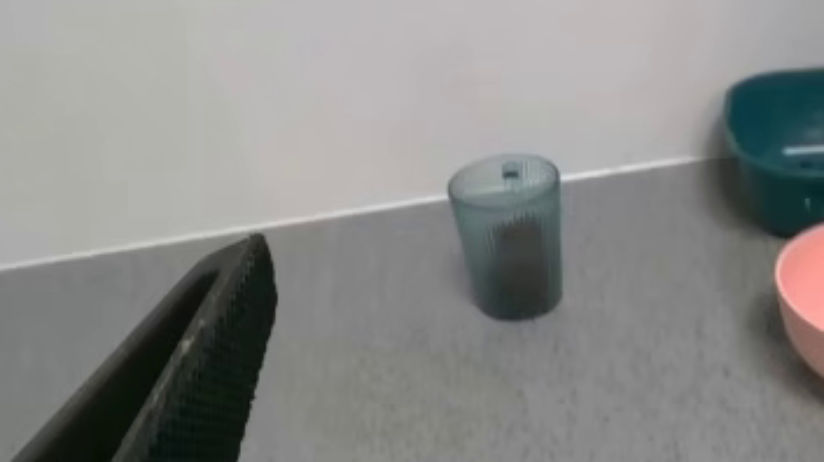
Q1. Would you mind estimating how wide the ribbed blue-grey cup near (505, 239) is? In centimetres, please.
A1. The span of the ribbed blue-grey cup near (505, 239) from edge to edge is 7.4 centimetres.

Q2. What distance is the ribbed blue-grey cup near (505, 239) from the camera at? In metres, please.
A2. From the viewpoint of this photo, the ribbed blue-grey cup near (505, 239) is 0.552 metres away.

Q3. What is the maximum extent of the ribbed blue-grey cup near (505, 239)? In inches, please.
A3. The true length of the ribbed blue-grey cup near (505, 239), not its pixel size, is 5.0 inches.

